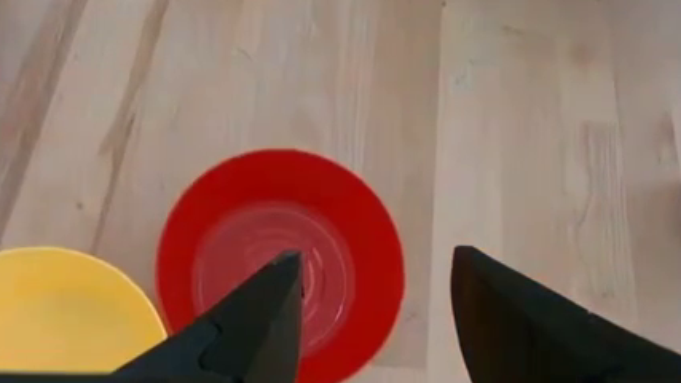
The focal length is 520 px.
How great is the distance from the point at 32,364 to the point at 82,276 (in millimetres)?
51

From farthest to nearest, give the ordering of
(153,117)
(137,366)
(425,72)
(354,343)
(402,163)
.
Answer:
(425,72)
(402,163)
(153,117)
(354,343)
(137,366)

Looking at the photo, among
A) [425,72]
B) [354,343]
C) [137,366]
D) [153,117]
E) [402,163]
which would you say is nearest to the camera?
[137,366]

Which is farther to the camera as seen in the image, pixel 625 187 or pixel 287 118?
pixel 625 187

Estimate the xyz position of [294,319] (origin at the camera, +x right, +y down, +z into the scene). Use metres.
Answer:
(-0.008, 0.022, 0.089)

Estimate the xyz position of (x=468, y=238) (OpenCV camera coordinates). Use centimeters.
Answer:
(7.8, 2.9, 32.1)

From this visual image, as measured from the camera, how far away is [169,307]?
0.232 meters

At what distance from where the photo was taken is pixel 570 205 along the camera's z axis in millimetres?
346

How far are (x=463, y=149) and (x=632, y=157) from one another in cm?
13.1

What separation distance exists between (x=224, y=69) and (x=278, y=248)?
11.8cm

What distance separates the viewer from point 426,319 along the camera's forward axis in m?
0.298

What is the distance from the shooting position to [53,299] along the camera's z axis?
24.4cm

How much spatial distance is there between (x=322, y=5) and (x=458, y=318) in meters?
0.295

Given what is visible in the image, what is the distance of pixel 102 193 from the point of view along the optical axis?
0.277m

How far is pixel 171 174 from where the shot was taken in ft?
0.951

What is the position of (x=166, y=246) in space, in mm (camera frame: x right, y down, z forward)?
(-81, 26, 238)

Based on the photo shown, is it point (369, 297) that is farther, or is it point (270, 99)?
point (270, 99)

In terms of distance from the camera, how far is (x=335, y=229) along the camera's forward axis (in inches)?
11.49

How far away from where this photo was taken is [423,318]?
298 mm

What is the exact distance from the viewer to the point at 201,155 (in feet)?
0.976

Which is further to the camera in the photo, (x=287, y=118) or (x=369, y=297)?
(x=287, y=118)

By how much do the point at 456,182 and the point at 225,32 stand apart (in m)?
0.177

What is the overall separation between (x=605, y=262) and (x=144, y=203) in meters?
0.288
